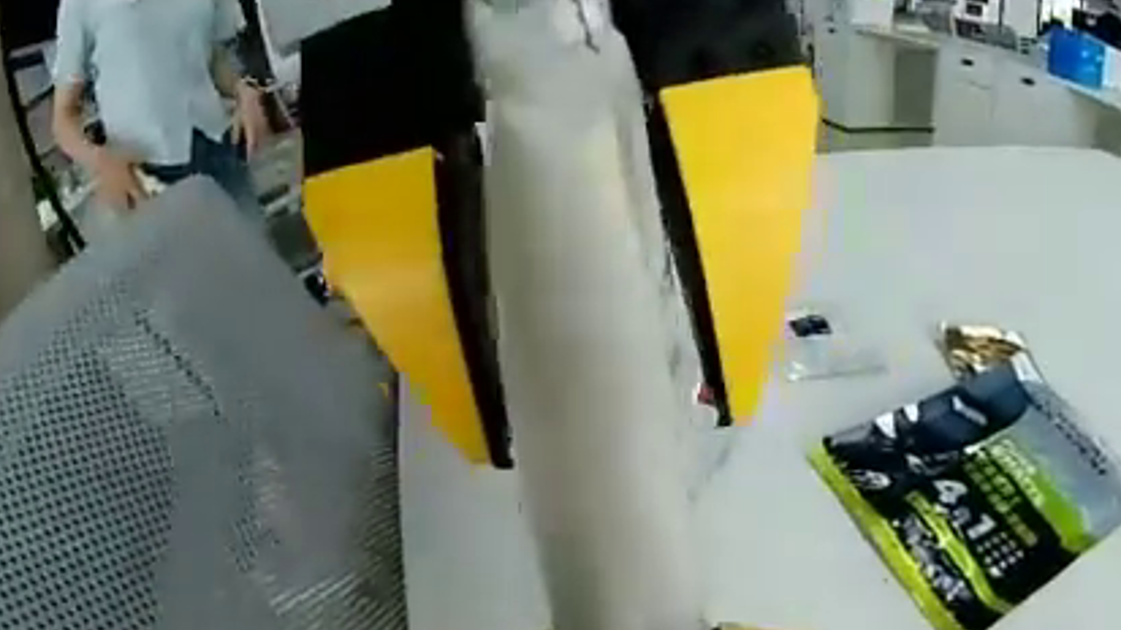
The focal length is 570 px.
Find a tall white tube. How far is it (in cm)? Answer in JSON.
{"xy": [590, 395], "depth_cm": 7.3}
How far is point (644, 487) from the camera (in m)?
0.080
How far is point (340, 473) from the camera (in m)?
0.228
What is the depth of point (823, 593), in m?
0.193
